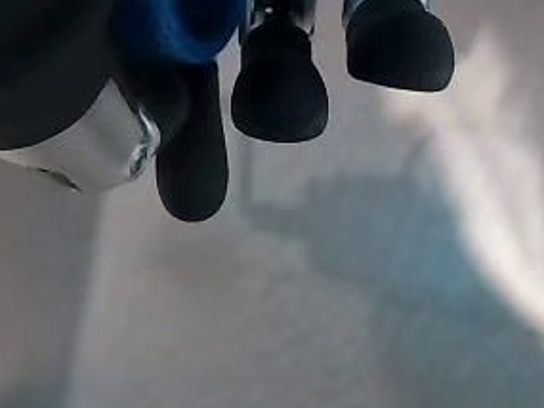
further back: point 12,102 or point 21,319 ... Point 21,319
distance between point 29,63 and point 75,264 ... 18.2 in
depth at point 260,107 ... 4.6 in
